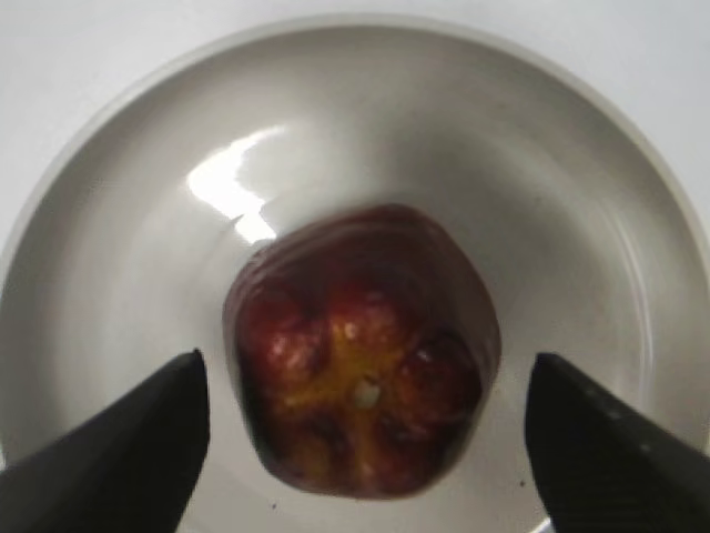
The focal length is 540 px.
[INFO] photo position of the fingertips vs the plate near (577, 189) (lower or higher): lower
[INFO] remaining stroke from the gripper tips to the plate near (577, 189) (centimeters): 6.2
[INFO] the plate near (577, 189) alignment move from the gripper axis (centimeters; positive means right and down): 6.5, -3.0
